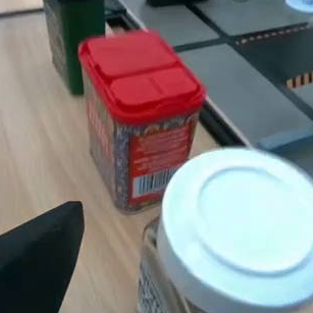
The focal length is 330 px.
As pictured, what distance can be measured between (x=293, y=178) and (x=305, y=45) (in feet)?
7.724

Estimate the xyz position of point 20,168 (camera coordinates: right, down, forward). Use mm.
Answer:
(-91, 8, 221)

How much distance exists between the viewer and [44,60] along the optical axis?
0.305 metres

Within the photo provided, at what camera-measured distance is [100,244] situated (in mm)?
190

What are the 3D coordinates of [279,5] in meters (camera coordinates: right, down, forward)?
(0.928, -1.134, 2.451)

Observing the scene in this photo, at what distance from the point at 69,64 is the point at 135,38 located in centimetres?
8.3

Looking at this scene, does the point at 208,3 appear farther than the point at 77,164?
Yes

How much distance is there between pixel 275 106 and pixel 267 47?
57.1 cm

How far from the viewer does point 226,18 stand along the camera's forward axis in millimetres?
2252

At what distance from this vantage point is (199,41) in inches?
80.00

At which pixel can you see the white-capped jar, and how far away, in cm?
(244,234), 8.0 cm

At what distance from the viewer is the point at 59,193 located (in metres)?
0.211

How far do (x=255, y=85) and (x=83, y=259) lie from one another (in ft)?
5.805

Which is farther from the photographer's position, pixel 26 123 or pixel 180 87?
pixel 26 123

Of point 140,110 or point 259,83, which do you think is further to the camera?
point 259,83

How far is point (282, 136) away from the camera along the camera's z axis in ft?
4.872

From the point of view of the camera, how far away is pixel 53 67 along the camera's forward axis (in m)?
0.300

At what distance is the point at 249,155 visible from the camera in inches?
3.69
